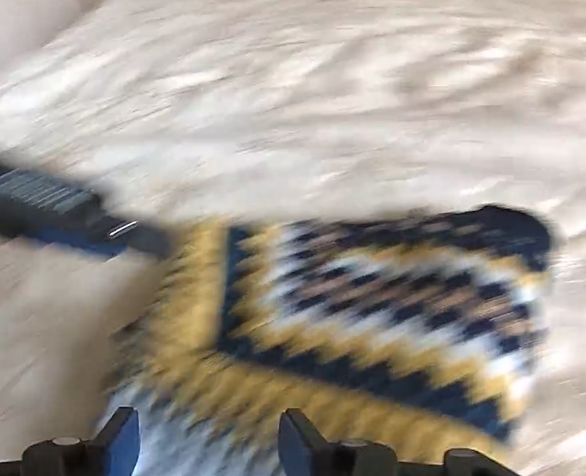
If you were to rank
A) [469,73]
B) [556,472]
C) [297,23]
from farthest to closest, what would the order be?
[297,23], [469,73], [556,472]

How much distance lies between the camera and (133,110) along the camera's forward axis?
50.4 centimetres

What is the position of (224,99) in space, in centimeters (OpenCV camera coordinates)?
(-6.4, -14.0, 48.2)

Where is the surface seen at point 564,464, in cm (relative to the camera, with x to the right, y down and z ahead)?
(13.9, 10.3, 20.0)

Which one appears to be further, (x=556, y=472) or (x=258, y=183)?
(x=258, y=183)

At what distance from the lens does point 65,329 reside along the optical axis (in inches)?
11.98

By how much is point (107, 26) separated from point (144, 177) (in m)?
0.476

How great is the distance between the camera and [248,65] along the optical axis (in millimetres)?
532

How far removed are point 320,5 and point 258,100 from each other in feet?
0.891

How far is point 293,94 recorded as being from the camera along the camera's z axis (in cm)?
46.9

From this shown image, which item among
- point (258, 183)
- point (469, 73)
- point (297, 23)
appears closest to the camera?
point (258, 183)

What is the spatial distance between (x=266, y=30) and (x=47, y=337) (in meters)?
0.473

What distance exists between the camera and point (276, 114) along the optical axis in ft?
1.459

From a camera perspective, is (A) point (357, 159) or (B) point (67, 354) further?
(A) point (357, 159)

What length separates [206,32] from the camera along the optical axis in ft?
2.088

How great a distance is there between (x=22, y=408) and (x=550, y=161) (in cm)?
42.0

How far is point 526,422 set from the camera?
221 mm

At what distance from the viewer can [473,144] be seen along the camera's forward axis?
37.8 cm

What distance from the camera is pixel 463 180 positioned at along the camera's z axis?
0.350m

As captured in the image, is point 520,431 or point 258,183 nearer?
point 520,431

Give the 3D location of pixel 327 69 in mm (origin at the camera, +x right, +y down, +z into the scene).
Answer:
(40, -175, 498)

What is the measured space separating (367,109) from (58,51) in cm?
53.7

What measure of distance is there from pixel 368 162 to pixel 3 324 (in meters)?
0.300
